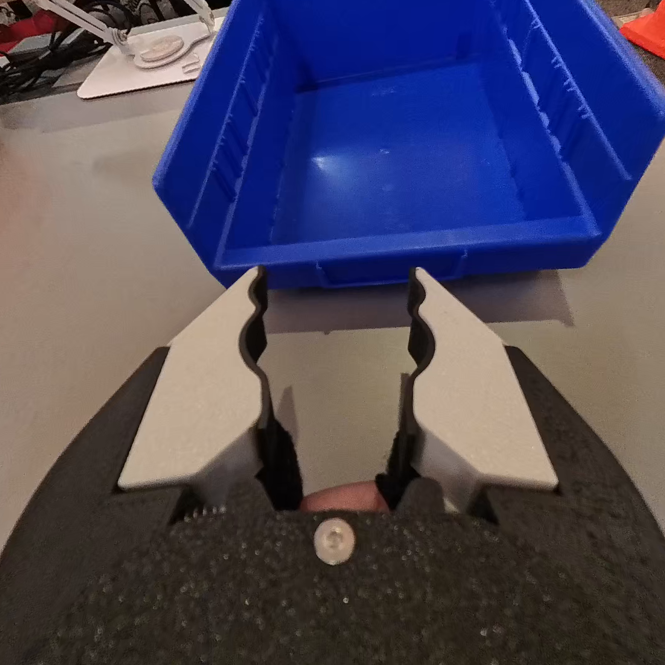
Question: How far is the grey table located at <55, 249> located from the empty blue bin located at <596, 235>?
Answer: 40.8 centimeters

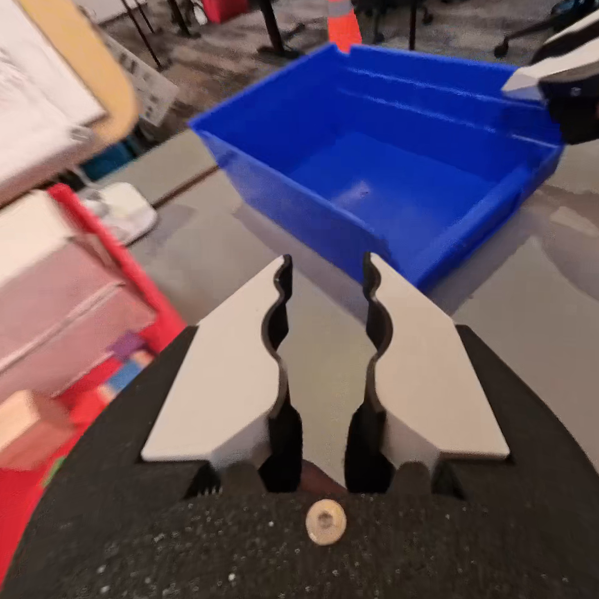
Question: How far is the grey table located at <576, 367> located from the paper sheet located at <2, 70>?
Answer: 53.0 centimeters

